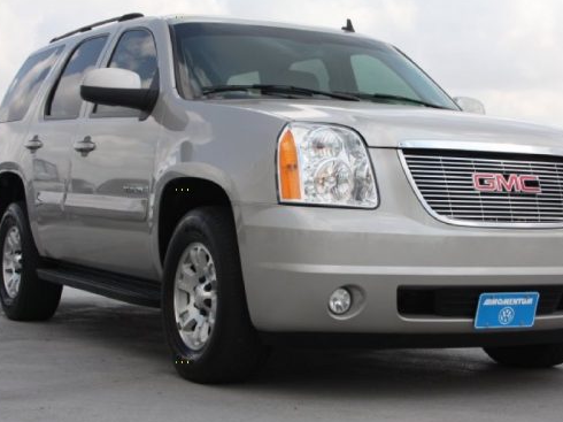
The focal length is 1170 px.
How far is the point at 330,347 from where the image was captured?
5.31 m

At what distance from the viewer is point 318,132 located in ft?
17.3

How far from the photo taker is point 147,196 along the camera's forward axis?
20.7 ft

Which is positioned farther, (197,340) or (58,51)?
(58,51)

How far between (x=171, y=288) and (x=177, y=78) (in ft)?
3.90

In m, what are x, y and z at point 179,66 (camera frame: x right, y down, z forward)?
(-0.56, -0.79, 6.46)

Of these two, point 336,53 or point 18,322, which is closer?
point 336,53

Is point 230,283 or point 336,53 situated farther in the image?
point 336,53

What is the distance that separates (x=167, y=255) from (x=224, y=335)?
0.69 m

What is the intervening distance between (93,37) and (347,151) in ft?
10.3

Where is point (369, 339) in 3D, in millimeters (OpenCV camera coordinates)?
(401, 588, 5328)

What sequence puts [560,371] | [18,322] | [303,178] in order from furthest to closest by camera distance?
[18,322] > [560,371] > [303,178]

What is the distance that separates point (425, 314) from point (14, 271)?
402 cm

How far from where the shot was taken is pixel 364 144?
529cm

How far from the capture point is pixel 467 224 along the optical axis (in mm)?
5322

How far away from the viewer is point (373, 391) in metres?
5.69

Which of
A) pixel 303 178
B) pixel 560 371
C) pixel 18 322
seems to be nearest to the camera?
pixel 303 178

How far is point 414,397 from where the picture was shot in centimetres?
555

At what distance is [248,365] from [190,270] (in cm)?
59

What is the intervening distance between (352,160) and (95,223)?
7.37 ft

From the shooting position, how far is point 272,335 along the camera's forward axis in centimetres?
532

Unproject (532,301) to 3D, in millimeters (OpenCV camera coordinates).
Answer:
(1191, 430, 5517)

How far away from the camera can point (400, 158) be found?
532 centimetres
